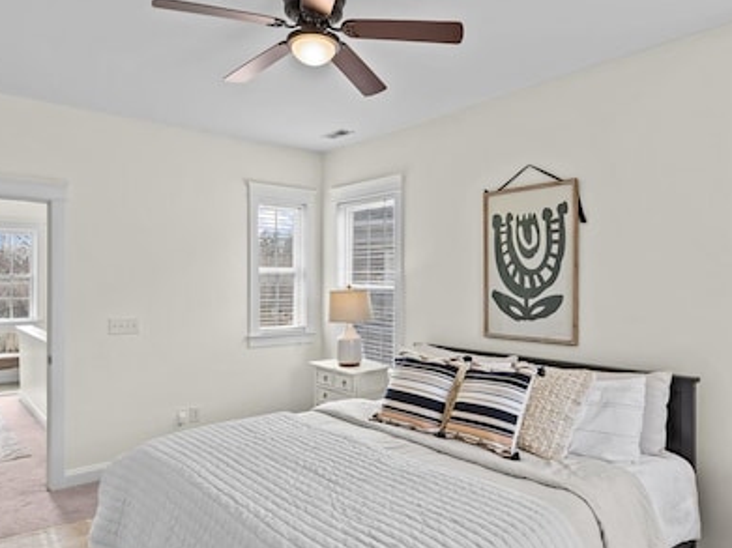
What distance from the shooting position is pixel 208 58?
3212 mm

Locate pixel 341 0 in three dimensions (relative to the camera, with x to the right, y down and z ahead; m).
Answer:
(-0.10, -1.12, 2.35)

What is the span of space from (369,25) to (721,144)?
1.82 metres

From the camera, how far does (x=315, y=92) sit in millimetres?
3730

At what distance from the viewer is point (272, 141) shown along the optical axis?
5.01 meters

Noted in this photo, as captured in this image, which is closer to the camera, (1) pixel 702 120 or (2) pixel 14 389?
(1) pixel 702 120

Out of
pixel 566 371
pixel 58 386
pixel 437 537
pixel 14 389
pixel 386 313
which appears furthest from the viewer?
pixel 14 389

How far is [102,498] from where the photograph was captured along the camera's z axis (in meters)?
2.84

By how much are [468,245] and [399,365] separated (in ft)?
3.62

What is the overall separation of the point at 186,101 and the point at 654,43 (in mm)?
2943

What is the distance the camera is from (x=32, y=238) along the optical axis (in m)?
8.45

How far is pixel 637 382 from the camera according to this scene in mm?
2677

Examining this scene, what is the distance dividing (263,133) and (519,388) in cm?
308

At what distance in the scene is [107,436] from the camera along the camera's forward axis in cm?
428

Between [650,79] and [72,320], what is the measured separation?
4.03m

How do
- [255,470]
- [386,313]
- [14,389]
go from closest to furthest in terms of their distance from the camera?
[255,470]
[386,313]
[14,389]

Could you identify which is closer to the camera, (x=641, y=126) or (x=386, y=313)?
(x=641, y=126)

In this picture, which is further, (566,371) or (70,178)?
(70,178)

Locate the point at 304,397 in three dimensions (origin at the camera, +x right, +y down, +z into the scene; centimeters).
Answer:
(-57, 117, 537)

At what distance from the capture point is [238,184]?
195 inches

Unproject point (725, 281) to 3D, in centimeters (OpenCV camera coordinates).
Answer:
(174, 4, 266)

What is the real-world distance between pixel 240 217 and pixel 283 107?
1.26 meters

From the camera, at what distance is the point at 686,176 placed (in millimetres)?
2827
